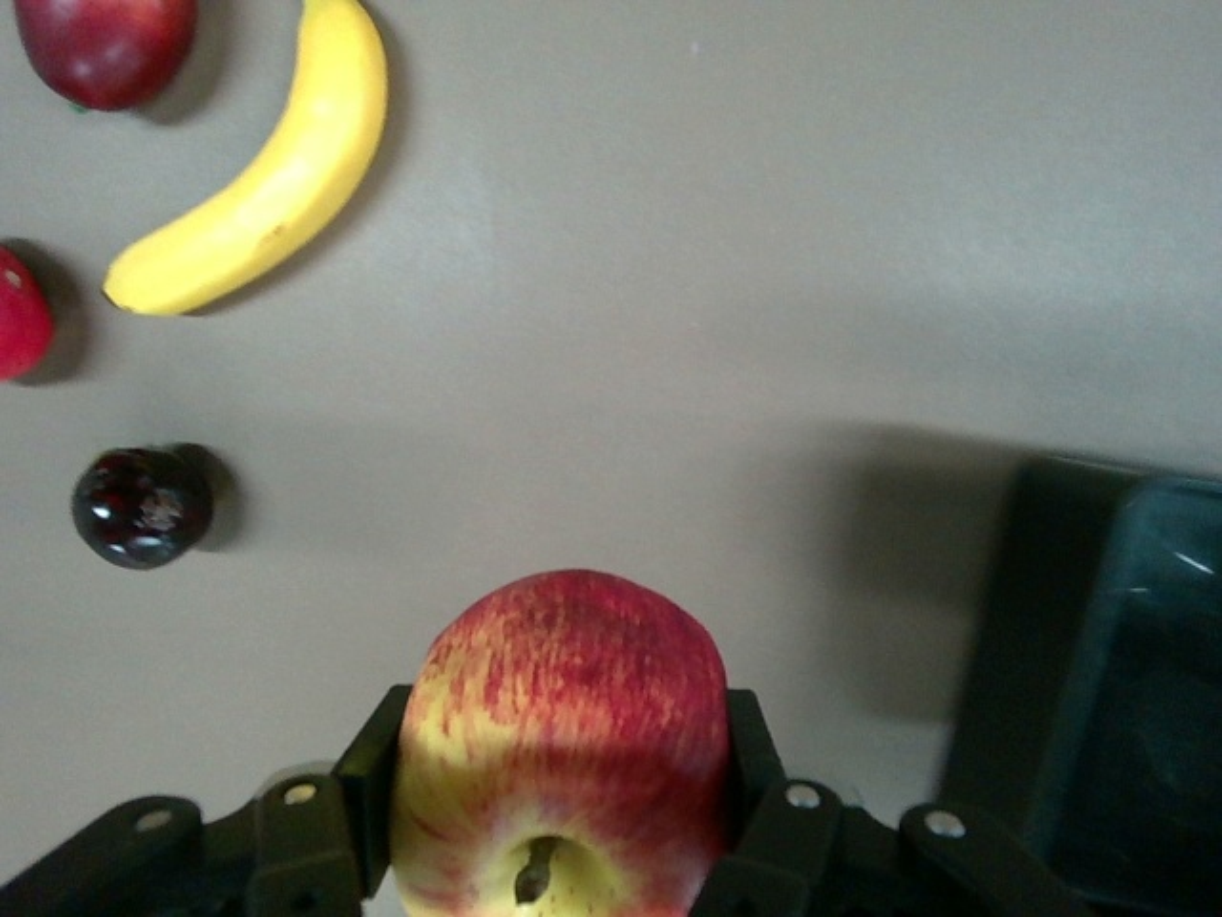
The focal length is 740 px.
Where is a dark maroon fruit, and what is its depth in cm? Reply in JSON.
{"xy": [144, 507], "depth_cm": 35.5}
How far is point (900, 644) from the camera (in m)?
0.398
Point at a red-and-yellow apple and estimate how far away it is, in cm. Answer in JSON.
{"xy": [566, 736], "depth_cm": 11.8}
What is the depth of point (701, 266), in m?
0.357
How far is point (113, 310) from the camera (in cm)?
38.1
